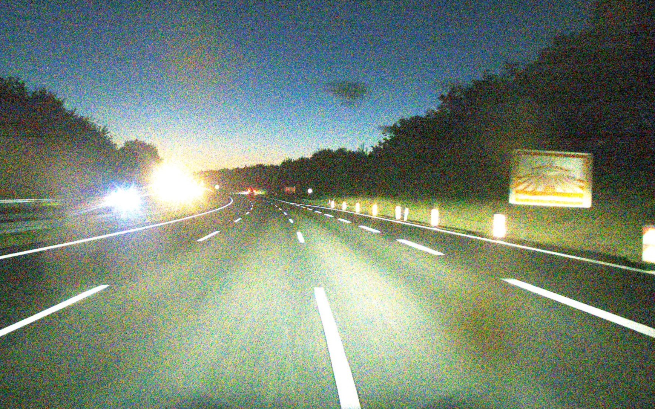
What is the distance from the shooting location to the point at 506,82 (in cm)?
5351

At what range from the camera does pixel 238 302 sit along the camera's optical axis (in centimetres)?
918

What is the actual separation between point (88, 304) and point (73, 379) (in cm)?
393

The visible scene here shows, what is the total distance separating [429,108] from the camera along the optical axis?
74.1 meters

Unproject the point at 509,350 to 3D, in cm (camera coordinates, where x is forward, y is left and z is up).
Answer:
(632, -188, -144)

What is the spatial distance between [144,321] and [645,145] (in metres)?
30.4

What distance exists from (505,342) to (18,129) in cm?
8227

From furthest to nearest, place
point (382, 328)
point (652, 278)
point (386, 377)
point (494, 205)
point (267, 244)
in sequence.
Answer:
point (494, 205)
point (267, 244)
point (652, 278)
point (382, 328)
point (386, 377)

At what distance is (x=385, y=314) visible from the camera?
8.37 metres

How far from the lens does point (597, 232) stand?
24435 millimetres

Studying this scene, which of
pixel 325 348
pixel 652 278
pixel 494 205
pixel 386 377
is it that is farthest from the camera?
pixel 494 205

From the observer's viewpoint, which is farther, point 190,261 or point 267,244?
point 267,244

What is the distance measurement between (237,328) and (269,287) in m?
3.36

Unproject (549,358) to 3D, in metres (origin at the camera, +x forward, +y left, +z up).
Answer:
(6.04, -2.20, -1.45)

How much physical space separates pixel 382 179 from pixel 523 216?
35.8 meters

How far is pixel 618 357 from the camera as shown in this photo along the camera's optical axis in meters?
6.11

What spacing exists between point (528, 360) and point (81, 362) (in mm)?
4256

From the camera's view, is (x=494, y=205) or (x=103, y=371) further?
(x=494, y=205)

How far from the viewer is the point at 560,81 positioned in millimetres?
32891

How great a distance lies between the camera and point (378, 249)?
18837mm

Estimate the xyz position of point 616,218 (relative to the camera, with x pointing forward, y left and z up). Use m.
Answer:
(24.54, -11.61, -0.53)

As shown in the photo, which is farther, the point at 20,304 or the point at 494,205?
the point at 494,205

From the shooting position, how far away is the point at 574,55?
107 ft
